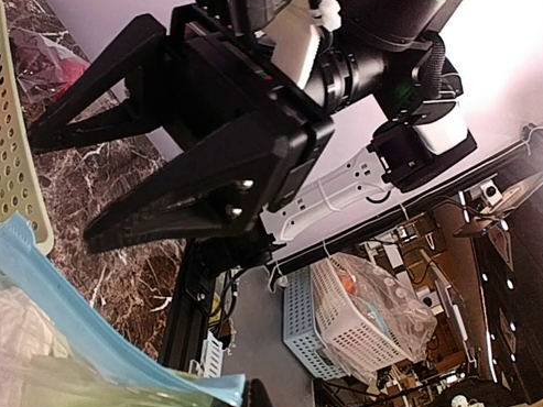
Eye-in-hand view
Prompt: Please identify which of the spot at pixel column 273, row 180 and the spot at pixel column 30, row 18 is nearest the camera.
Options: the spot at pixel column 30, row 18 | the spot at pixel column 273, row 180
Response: the spot at pixel column 273, row 180

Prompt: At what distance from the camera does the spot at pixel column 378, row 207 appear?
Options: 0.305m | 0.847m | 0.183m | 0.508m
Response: 0.847m

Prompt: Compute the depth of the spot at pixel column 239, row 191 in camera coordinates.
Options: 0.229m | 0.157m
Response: 0.157m

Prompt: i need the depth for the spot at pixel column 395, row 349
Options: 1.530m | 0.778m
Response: 0.778m

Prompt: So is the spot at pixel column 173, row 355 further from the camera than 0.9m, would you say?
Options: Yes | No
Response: No

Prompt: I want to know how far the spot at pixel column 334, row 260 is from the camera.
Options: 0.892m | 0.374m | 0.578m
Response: 0.892m

